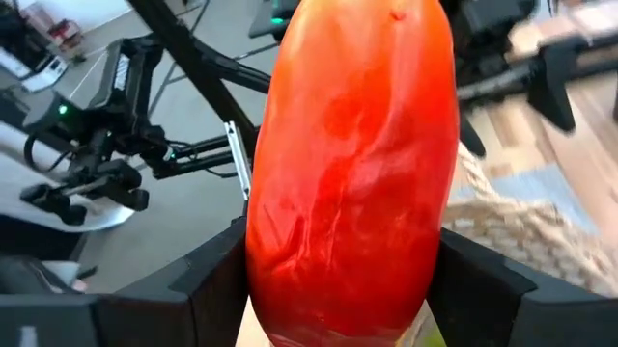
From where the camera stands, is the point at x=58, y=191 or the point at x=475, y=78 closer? the point at x=475, y=78
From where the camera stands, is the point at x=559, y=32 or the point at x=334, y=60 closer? the point at x=334, y=60
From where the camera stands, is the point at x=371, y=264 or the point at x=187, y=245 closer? the point at x=371, y=264
